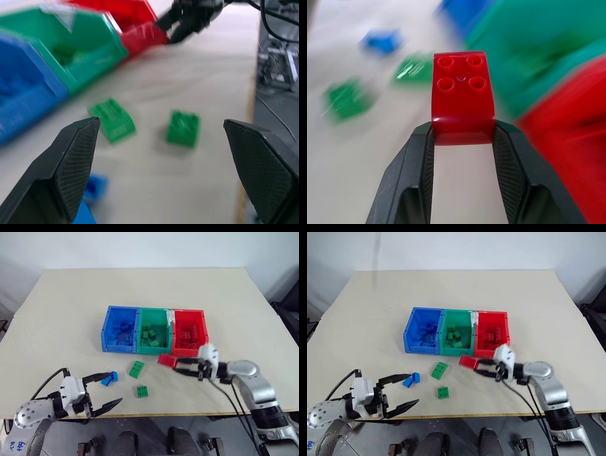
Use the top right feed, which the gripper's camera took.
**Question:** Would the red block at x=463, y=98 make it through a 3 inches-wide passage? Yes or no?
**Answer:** yes

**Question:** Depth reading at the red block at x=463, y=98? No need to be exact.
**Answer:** 4 inches

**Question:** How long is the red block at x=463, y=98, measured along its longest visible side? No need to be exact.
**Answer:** 2 inches

